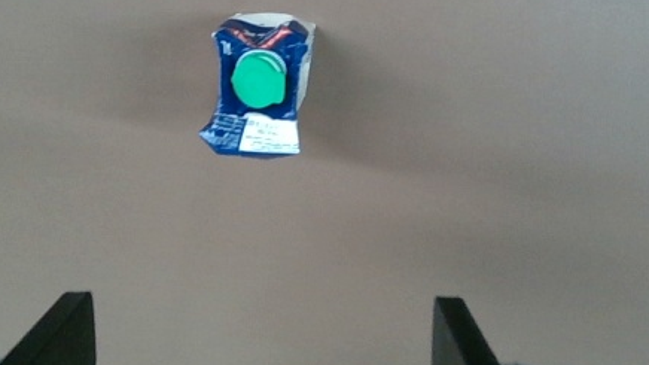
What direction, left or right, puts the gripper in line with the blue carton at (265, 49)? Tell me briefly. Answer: Easy: left.
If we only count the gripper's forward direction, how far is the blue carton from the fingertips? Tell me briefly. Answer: 7.7 inches forward.
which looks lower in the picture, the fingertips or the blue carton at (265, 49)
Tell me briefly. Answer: The fingertips are lower in the picture.
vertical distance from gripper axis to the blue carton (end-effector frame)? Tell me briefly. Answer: Estimate: 2.7 inches up.
